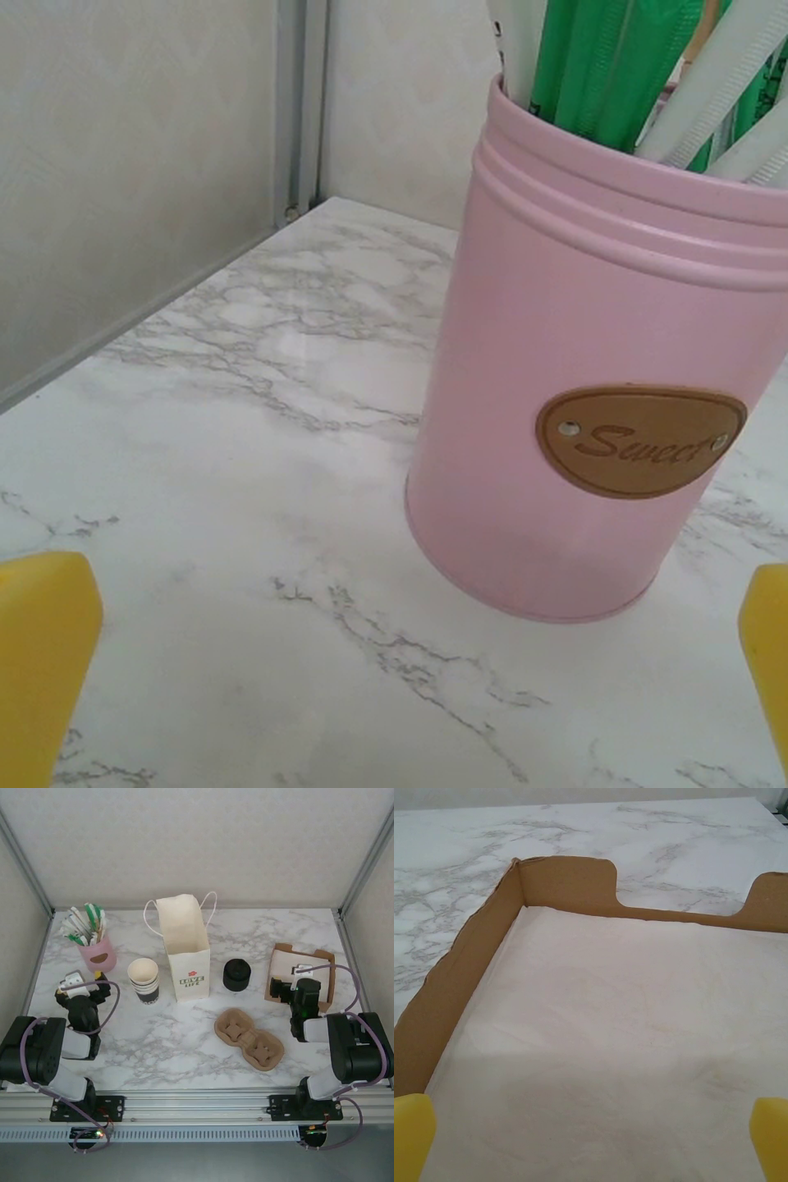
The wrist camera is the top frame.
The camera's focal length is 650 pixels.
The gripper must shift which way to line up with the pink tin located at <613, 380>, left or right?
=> right
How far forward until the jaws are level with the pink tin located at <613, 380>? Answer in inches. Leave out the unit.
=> 3.0
